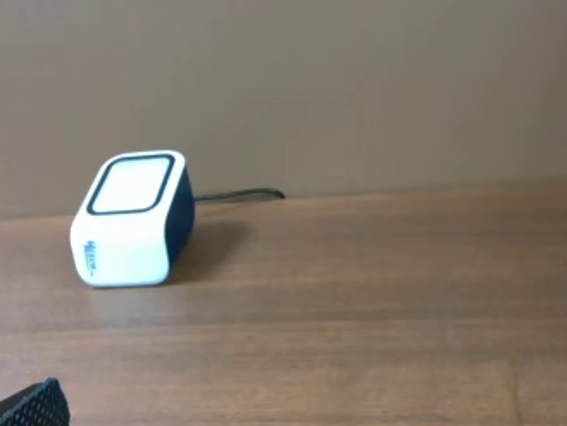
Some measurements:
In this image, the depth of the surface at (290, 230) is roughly 0.579 metres.
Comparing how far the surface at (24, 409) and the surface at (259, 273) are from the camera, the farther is the surface at (259, 273).
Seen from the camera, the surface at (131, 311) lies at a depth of 0.485 metres.
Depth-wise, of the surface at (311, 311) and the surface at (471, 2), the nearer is the surface at (311, 311).
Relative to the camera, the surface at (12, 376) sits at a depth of 0.430 metres.
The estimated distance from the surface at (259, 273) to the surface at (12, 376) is 0.205 metres.
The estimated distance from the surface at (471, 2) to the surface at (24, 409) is 0.548 metres.
